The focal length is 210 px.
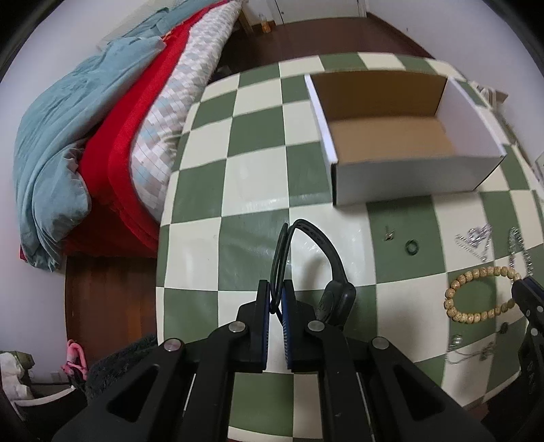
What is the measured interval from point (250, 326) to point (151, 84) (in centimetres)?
56.1

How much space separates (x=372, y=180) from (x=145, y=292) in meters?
0.931

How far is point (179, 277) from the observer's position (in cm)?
21.5

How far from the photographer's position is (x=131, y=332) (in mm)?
721

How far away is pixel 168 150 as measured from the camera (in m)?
0.307

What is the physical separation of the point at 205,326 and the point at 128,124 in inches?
15.09

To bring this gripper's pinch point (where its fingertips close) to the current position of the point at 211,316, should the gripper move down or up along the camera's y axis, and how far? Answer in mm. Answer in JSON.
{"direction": "down", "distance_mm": 52}

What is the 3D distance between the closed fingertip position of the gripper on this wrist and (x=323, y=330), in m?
0.061

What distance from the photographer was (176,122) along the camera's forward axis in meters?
0.340

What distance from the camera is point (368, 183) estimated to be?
0.151 m

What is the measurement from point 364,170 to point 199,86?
47.6 centimetres

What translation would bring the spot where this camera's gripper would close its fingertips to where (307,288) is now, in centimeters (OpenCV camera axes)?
(3.0, 1.6, 4.7)

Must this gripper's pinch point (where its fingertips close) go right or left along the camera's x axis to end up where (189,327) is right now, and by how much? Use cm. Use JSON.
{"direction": "left", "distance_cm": 9.1}

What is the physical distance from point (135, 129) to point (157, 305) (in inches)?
12.26

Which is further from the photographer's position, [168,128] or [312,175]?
[168,128]

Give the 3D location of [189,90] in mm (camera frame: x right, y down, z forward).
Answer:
(-194, -323, 372)

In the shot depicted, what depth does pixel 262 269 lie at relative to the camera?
0.634 ft

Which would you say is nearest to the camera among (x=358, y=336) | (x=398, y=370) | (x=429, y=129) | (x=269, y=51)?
(x=398, y=370)

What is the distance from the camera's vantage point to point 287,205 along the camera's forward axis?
20.6cm

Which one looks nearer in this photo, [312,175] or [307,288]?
[307,288]

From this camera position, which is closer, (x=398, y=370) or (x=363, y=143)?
(x=398, y=370)

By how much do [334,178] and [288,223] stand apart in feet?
0.226

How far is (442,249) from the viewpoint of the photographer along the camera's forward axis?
0.491 ft

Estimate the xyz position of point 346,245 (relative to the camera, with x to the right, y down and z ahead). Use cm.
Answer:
(6.5, 1.4, 17.9)

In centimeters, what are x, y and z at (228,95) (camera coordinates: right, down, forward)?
(-7.6, -22.9, 29.4)

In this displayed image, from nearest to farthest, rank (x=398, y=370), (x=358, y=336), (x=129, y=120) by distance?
(x=398, y=370) < (x=358, y=336) < (x=129, y=120)

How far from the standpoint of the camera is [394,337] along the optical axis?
0.466 feet
